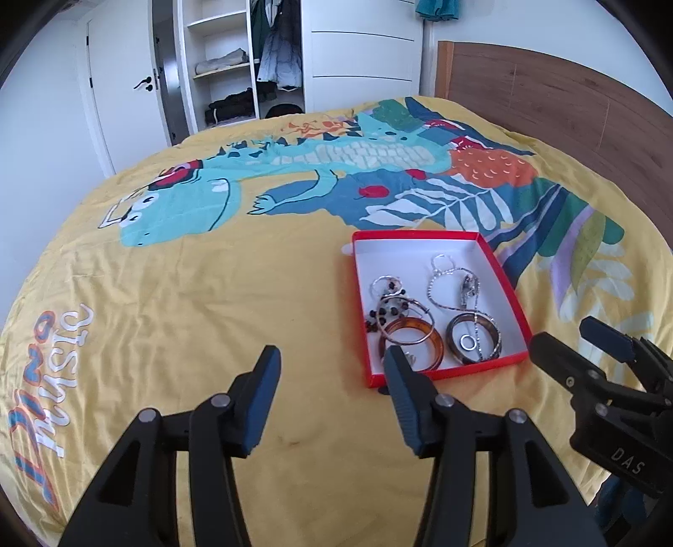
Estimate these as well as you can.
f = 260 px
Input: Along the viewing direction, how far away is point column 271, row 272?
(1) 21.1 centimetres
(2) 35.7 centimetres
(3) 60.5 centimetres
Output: (2) 35.7 centimetres
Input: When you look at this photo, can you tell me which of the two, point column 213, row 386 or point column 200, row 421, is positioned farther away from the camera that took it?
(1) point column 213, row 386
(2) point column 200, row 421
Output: (1) point column 213, row 386
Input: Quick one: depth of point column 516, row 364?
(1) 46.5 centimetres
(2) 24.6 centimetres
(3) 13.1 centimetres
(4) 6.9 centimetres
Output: (2) 24.6 centimetres
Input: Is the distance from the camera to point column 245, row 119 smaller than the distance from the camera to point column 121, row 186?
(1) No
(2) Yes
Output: (1) No
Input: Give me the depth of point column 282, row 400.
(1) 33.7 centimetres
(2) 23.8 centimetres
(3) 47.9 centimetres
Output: (2) 23.8 centimetres
